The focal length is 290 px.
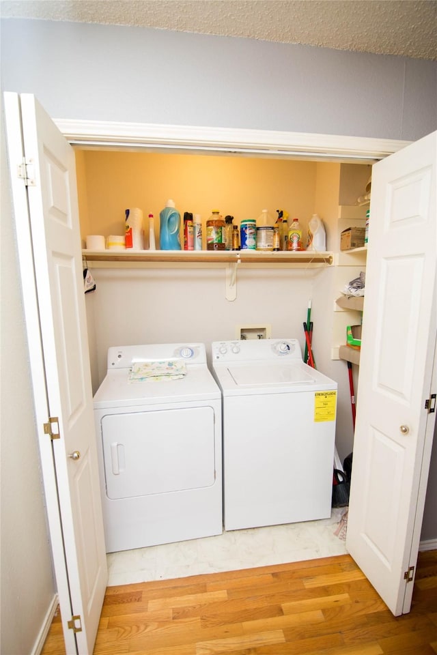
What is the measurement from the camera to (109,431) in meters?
1.59

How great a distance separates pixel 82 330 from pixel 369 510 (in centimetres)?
166

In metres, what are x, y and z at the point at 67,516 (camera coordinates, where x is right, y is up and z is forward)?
(-0.53, -0.67, 1.02)

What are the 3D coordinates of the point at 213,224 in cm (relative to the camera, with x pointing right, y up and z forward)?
(-4, 73, 207)

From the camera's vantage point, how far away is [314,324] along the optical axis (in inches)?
95.3

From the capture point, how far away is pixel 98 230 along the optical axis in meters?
2.18

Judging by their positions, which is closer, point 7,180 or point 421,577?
point 7,180

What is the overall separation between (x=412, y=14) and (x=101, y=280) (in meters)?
2.13

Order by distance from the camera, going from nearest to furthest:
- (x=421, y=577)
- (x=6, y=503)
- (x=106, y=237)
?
1. (x=6, y=503)
2. (x=421, y=577)
3. (x=106, y=237)

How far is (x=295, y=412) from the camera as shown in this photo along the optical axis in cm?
176

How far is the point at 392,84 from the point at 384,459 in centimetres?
172

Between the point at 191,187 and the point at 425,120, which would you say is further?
the point at 191,187

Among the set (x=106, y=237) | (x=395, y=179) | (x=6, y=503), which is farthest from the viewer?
(x=106, y=237)

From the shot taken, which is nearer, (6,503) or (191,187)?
(6,503)

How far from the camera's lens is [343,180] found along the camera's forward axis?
6.64ft

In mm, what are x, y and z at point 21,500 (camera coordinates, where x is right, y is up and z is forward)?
(-786, -690, 1154)

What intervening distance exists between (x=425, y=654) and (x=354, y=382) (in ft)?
4.56

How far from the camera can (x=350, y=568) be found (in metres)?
1.60

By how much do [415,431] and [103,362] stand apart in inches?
81.4

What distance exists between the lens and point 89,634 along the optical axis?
3.80 feet

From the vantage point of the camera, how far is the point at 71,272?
3.80ft

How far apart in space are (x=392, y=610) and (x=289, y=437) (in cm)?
86

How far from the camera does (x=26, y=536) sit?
46.6 inches
